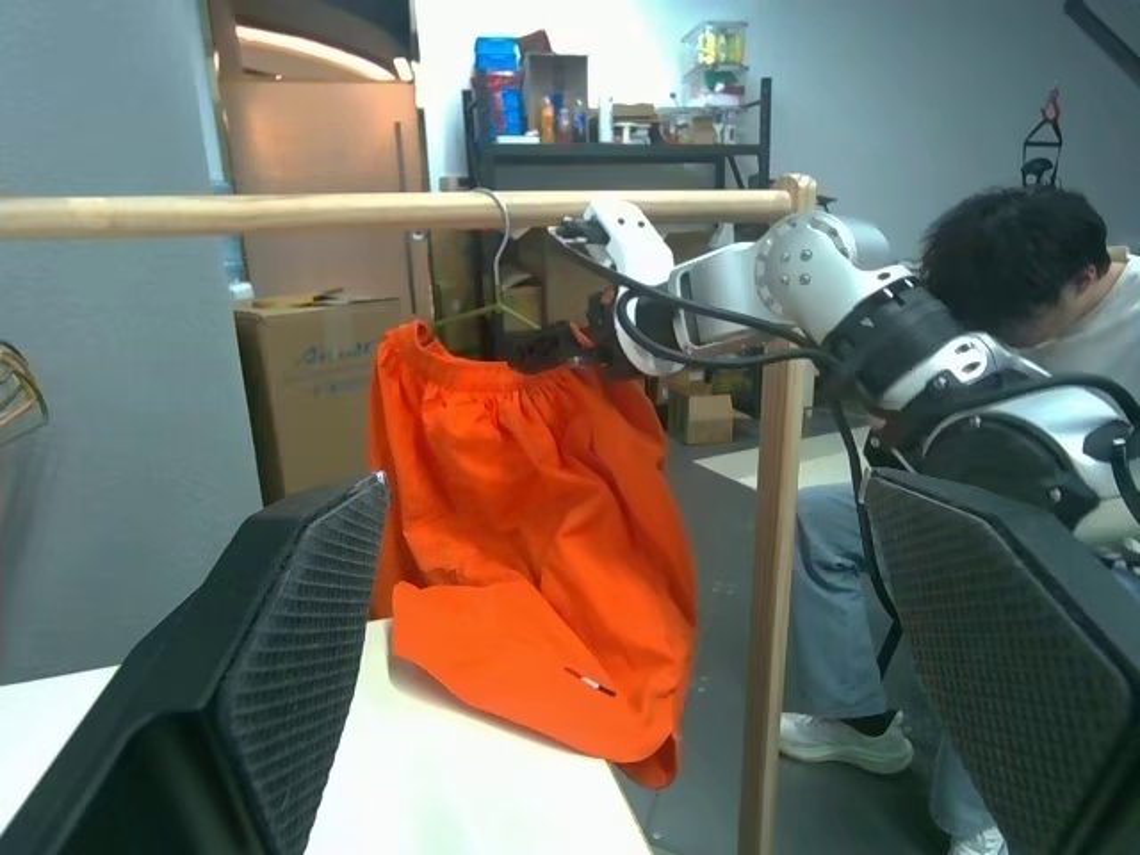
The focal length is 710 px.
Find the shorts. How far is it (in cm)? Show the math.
Position in the image: (526, 533)
Endpoints: (533, 332), (533, 731)
Size in pixels = 731 − 332 = 399 px
True size ≈ 26.9 cm
Depth = focal length × true size / size in pixels = 710 × 26.9 / 399 = 47.9 cm
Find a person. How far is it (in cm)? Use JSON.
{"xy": [1012, 264], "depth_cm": 86.9}
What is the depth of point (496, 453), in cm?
52.1
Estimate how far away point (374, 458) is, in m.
0.562
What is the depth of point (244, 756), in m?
0.061
